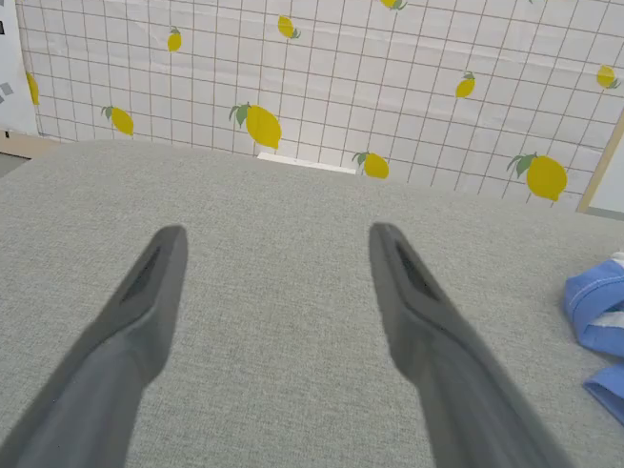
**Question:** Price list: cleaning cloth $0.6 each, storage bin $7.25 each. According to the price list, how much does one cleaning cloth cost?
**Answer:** $0.6 each

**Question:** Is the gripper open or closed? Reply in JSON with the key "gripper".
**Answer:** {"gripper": "open"}

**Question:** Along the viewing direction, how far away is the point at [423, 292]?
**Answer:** 0.090 m

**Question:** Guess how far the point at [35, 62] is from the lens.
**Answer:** 0.967 m

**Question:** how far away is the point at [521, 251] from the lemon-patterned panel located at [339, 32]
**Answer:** 0.630 m

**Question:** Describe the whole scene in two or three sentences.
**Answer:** Two dark, blurry gripper fingers reach over a mostly bare, grey, speckled surface. At the right edge lies some blue and white fabric, partly out of view. Behind the surface is a white backdrop with a dark grid and yellow lemons with green leaves.

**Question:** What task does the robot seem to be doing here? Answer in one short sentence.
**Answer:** It may be getting ready to handle some cloth, but the exact task isn't clear.

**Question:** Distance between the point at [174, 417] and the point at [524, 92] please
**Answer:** 0.881 m

